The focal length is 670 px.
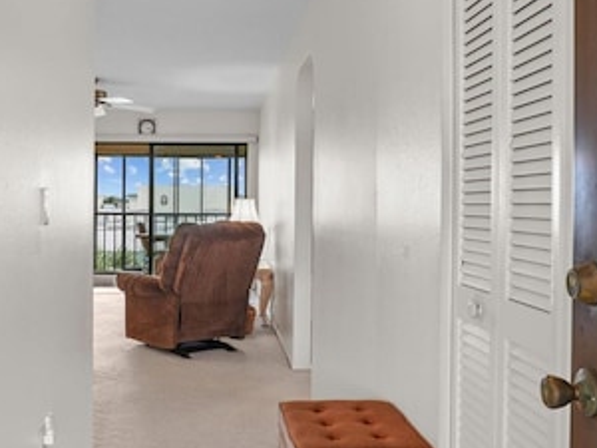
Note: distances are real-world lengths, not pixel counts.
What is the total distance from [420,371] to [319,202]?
6.46 ft

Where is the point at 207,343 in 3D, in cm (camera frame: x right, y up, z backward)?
(-80, -102, -575)

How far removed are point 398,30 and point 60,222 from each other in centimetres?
143

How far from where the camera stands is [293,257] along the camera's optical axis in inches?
211

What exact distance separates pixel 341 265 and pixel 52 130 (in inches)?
69.0

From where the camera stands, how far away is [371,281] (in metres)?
2.91

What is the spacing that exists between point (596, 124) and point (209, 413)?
336cm

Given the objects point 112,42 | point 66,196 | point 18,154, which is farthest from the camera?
point 112,42

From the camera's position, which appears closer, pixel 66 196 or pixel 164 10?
pixel 66 196

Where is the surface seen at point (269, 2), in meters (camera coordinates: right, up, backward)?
(-0.20, 1.44, -4.30)

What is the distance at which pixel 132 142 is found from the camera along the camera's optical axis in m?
9.17

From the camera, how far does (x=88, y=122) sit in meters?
2.87

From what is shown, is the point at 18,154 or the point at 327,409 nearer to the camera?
the point at 18,154

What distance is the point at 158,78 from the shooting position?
6.66 m

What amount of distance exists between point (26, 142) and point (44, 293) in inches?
20.2

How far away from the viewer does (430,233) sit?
2.19 metres

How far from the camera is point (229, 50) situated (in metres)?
5.59

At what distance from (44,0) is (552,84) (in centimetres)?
153

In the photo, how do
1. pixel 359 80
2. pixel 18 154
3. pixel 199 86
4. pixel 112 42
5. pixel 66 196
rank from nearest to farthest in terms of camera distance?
1. pixel 18 154
2. pixel 66 196
3. pixel 359 80
4. pixel 112 42
5. pixel 199 86

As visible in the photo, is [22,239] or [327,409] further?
[327,409]

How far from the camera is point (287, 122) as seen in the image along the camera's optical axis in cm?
575

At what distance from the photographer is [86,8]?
275 cm

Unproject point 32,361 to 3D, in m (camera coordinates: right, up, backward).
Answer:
(-0.81, -0.42, -1.97)
